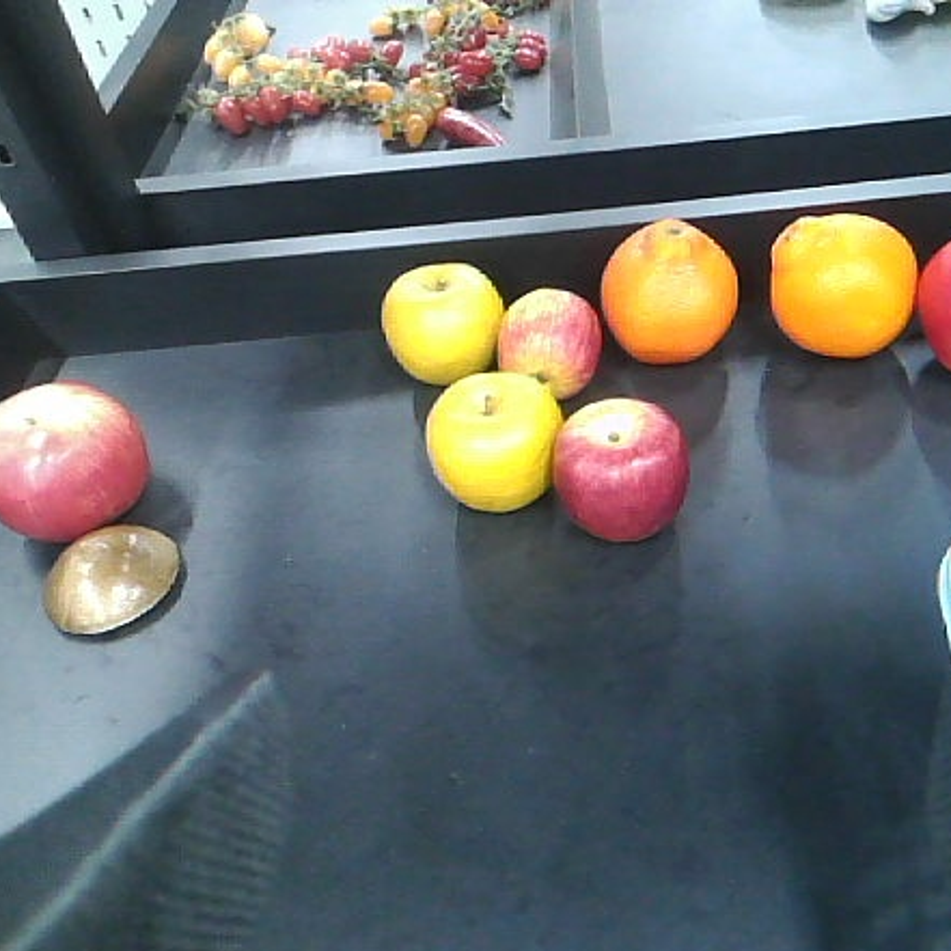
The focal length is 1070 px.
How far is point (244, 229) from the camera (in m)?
0.836
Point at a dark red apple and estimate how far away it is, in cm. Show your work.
Location: (57, 453)
Edge pixels: (26, 391), (91, 529)
Span in the image = sqrt((91 - 26)**2 + (529 - 391)**2) = 153 px
Real span ~ 8.7 cm
Distance from the camera = focal length * real span / span in the image = 1070 * 8.7 / 153 = 60.8 cm
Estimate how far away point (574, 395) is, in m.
0.710
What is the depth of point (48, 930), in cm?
7.2
